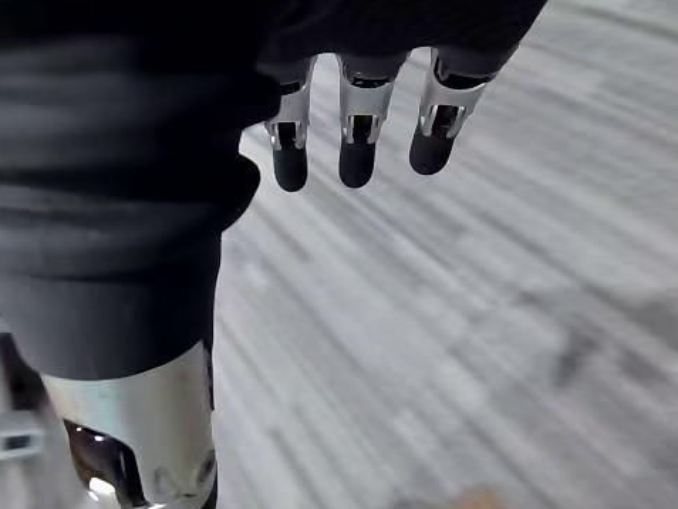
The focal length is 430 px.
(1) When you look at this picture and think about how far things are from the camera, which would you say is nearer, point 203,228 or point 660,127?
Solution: point 203,228
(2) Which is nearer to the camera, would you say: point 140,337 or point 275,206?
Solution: point 140,337
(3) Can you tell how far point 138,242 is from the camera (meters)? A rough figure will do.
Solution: 0.06 metres
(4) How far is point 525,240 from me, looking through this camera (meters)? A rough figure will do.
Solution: 0.63 metres
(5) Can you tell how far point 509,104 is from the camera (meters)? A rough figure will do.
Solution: 0.68 metres
